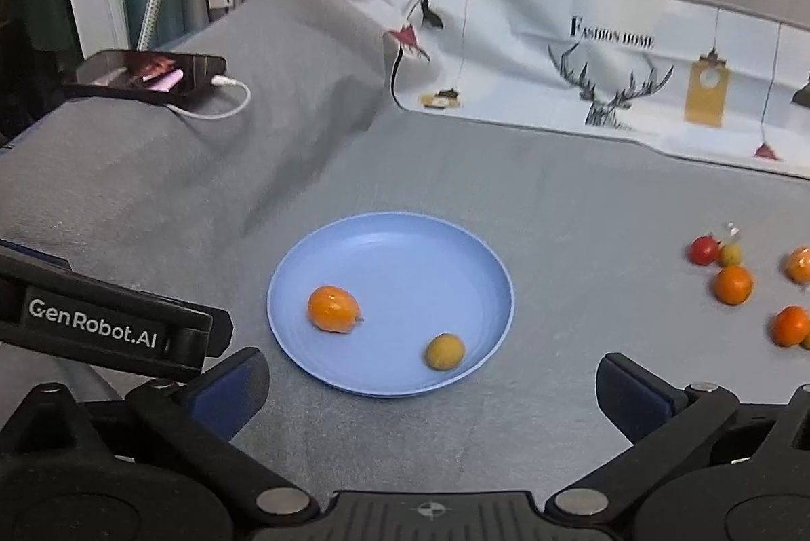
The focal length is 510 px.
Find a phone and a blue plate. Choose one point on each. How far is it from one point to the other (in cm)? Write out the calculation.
Phone: pixel (153, 78), depth ~ 38.6 cm
Blue plate: pixel (421, 277), depth ~ 44.3 cm
Offset in the image plane ~ 29.6 cm
Depth offset = 44.3 - 38.6 = 5.7 cm
Straight-line distance = sqrt(offset in the image plane**2 + depth offset**2) = sqrt(29.6**2 + 5.7**2) = 30.1 cm
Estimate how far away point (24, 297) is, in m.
0.09
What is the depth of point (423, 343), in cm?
39.0
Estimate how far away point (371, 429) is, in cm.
33.6
